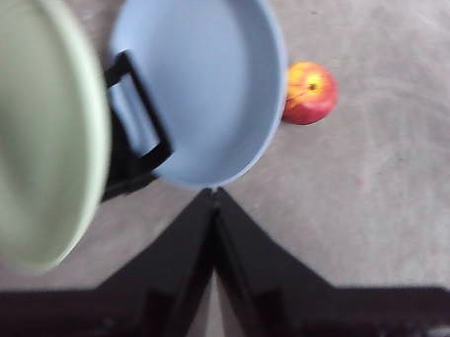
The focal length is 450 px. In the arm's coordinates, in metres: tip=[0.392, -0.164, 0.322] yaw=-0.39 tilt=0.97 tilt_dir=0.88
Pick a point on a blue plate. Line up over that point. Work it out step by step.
Blue plate: pixel (205, 68)
Going straight down, the gripper lands at: (67, 330)
Gap right in the picture ≈ 0.073 m
Gap up in the picture ≈ 0.205 m
Picture right, in the arm's axes = (cos(yaw), sin(yaw)) = (cos(-0.39), sin(-0.39)) = (0.925, -0.380)
Picture up, in the arm's axes = (-sin(yaw), cos(yaw)) = (0.380, 0.925)
Move = gap right × picture right + gap up × picture up = 0.073 × (0.925, -0.380) + 0.205 × (0.380, 0.925) = (0.145, 0.162) m
Goal = tip + move = (0.392, -0.164) + (0.145, 0.162) = (0.537, -0.002) m
Distance to move = √(0.145² + 0.162²) = 0.217 m
Lined up before the move (within 0.02 m)? 0.217 ≥ 0.02, so no
